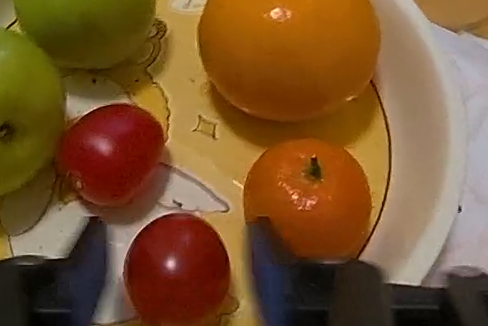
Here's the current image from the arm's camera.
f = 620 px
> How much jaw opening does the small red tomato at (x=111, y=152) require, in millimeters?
34
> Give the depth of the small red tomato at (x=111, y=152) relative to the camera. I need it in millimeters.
188
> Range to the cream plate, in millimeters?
205
